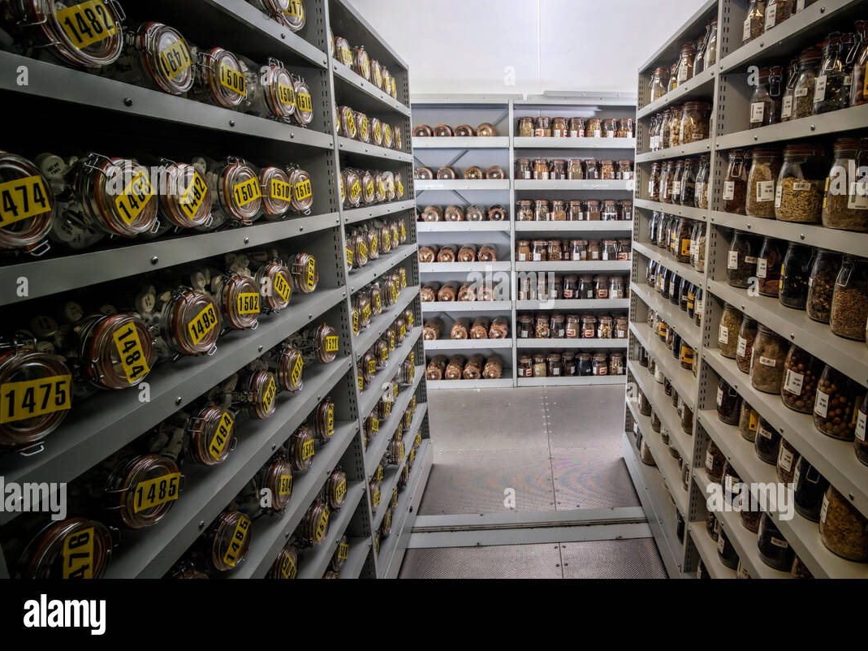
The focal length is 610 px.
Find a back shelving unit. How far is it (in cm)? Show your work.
Location: (511, 226)
Endpoints: (511, 95), (520, 384)
Apparent span = sqrt((520 - 511)^2 + (384 - 95)^2) = 289 px
Physical span ≈ 186.0 cm
Distance = focal length * physical span / apparent span = 610 * 186.0 / 289 = 392.6 cm
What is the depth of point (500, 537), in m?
2.360
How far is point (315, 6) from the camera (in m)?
1.573
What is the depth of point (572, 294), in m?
3.916
